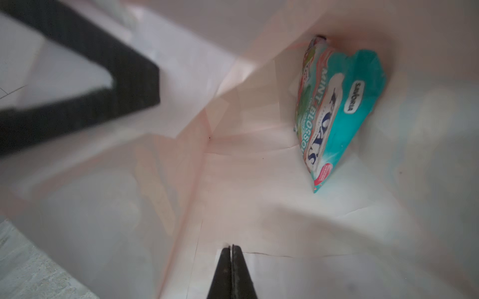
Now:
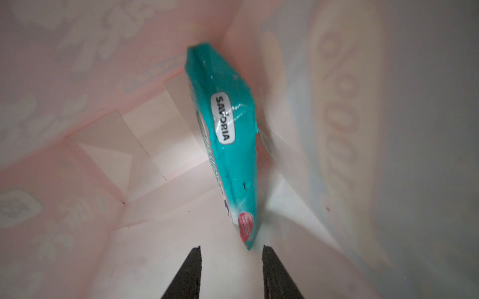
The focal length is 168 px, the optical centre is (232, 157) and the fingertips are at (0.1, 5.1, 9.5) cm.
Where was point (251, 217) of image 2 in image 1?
[330, 169]
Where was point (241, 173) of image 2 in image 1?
[345, 135]
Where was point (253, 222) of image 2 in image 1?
[328, 173]
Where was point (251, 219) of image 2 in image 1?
[330, 170]
